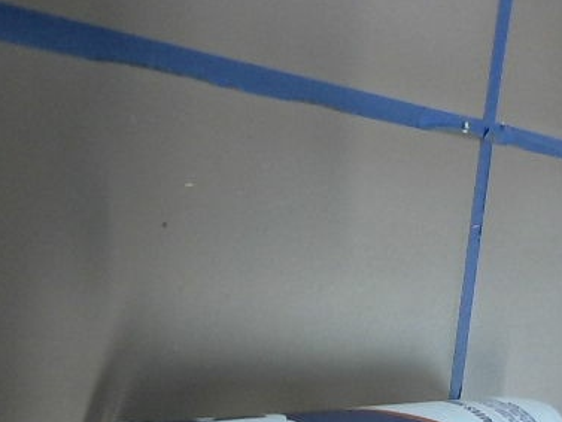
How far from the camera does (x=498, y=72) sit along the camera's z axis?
327mm

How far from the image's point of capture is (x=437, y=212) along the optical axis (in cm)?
30.8

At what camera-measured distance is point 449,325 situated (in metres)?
0.322

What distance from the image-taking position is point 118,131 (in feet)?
0.688

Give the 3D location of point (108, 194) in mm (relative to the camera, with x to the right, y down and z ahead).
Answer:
(-51, -5, 209)

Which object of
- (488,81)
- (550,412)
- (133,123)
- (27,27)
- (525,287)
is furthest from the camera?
(525,287)

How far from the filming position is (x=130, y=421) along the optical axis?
220mm

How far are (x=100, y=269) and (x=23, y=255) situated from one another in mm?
23

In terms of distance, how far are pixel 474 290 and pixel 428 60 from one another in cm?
11.2

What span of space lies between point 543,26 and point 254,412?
236mm

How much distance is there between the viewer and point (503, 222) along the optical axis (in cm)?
34.2

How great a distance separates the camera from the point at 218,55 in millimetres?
229

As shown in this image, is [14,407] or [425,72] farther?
[425,72]

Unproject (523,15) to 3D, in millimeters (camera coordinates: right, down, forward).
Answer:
(116, -93, 335)

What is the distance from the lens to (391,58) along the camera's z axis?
280 millimetres

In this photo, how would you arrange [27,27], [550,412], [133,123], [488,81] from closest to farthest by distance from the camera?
[27,27], [133,123], [550,412], [488,81]

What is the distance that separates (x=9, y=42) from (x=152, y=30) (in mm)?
42

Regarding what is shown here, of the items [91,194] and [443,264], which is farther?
[443,264]

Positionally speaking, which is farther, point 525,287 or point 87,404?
point 525,287

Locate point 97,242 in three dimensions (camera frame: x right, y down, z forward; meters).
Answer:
(-0.054, 0.009, 0.208)

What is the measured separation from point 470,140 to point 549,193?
77 mm

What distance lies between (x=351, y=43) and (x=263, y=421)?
0.142 metres

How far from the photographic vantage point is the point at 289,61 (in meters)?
0.248
